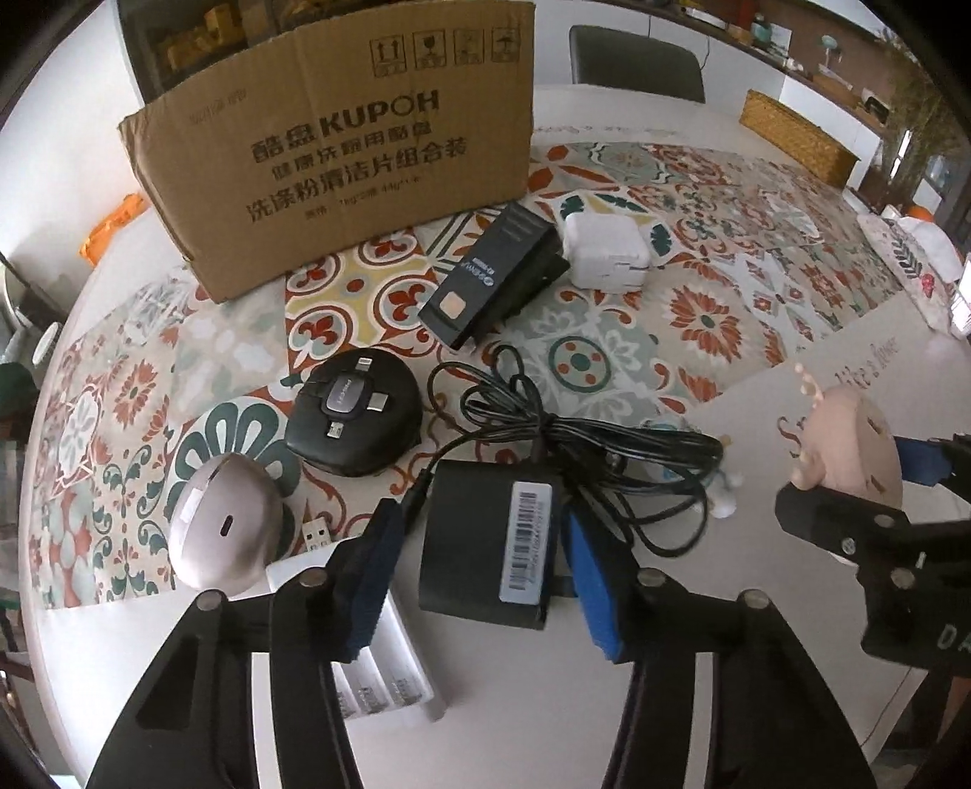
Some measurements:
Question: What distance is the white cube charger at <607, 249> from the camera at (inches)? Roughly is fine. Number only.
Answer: 7

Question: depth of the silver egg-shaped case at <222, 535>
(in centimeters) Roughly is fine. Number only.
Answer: 11

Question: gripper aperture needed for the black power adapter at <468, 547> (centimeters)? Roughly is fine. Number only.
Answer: 4

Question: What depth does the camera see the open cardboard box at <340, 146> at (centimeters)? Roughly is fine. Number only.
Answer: 15

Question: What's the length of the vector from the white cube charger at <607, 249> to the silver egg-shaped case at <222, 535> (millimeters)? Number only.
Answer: 215

